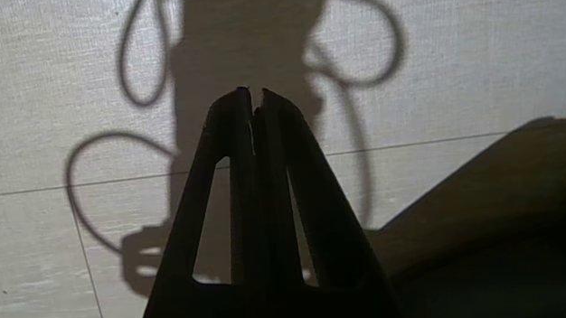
range the spot at 357,84 to the spot at 73,150 (cm): 23
the spot at 13,10 distance from lens (cm): 40
measured distance the spot at 549,231 to the spot at 13,10 (cm): 46
the spot at 482,259 to the spot at 319,78 dist (cm): 20
